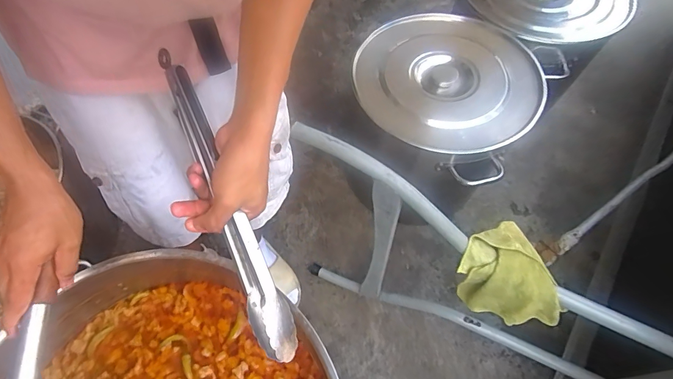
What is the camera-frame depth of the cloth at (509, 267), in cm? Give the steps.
Edges: (457, 287), (557, 287)
Physical size parallel to the image plane ≈ 18.2 cm
Apparent size = 557 − 457 = 100 px
Focal length ≈ 390 px
Depth = focal length × physical size / apparent size = 390 × 18.2 / 100 = 71.0 cm
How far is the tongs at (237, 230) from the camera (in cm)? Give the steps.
Edges: (180, 66), (286, 362)
Physical size parallel to the image plane ≈ 35.1 cm
Apparent size = √((286 − 180)² + (362 − 66)²) = 314 px
Depth = focal length × physical size / apparent size = 390 × 35.1 / 314 = 43.6 cm
